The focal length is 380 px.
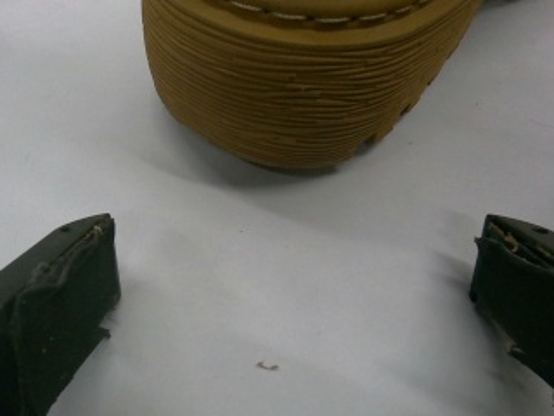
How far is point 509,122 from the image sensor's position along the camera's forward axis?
132 mm

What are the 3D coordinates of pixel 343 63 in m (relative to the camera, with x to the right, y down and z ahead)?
(0.015, -0.032, 0.083)

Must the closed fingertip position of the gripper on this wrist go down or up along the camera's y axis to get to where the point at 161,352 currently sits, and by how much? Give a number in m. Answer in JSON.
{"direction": "down", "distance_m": 0.029}

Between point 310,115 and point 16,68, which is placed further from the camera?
point 16,68

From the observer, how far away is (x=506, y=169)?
12.2cm

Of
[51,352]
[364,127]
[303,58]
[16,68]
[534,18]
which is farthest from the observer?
[534,18]

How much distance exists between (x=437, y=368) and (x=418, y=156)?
2.51 inches

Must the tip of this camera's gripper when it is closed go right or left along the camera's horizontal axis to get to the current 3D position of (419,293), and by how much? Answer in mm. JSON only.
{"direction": "right", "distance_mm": 33}

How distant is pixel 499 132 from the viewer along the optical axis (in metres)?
0.129

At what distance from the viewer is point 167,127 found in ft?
0.414

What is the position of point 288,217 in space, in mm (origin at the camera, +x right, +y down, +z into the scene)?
(3, 3, 110)

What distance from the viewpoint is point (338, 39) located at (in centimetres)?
8.0

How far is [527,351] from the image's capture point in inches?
2.88

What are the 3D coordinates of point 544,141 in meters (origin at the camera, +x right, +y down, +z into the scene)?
(0.088, -0.022, 0.128)

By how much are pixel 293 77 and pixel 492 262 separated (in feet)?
0.188

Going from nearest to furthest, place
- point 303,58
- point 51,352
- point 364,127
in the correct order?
1. point 51,352
2. point 303,58
3. point 364,127

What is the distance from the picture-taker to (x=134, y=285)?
0.098m

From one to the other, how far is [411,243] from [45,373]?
0.091m

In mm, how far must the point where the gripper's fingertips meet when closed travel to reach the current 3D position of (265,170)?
20

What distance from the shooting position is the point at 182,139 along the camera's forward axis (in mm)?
124

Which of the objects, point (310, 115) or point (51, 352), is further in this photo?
point (310, 115)

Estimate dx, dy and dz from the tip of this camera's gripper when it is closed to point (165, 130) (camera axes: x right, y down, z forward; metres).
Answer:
(-0.042, -0.032, 0.013)

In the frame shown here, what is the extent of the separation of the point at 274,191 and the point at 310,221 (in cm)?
1.4

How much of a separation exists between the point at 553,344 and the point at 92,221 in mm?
90

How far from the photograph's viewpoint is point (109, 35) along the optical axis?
0.150m

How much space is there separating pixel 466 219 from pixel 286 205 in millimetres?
53
